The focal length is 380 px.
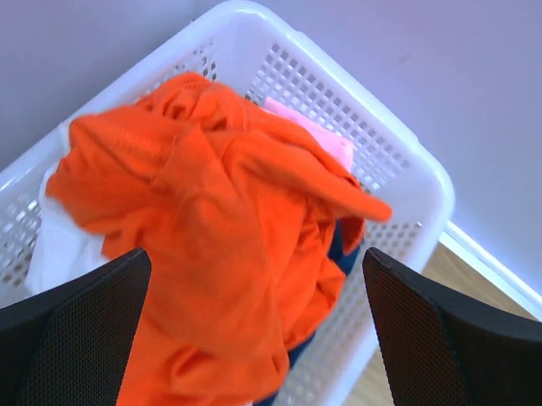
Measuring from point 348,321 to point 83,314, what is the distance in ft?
0.763

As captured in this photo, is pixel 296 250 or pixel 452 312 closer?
pixel 452 312

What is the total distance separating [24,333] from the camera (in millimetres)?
75

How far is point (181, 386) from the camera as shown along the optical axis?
0.232 metres

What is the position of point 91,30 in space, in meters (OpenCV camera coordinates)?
(-0.140, -0.135, 0.294)

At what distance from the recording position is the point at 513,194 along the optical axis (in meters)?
0.354

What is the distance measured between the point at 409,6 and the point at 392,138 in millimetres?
99

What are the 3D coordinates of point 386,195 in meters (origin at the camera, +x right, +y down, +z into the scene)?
(0.108, -0.007, 0.352)

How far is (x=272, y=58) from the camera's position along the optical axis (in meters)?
0.334

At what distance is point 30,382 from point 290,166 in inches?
6.33

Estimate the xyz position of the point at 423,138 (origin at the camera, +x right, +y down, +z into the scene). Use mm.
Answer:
(149, -63, 368)

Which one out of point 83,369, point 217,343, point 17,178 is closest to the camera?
point 83,369

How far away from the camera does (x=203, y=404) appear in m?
0.242

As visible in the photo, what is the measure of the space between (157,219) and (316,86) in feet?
0.611

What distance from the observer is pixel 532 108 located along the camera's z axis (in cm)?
27.8

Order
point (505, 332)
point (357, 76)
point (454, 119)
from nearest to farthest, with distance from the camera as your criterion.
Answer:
point (505, 332) < point (454, 119) < point (357, 76)

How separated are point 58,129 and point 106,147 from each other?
5.8cm

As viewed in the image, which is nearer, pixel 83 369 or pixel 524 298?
pixel 83 369

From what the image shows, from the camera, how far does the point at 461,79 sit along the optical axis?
0.966 feet

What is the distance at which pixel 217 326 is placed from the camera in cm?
20.9

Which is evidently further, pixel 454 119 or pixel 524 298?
pixel 524 298

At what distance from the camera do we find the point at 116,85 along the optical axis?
10.39 inches

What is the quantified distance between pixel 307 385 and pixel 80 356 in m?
0.213
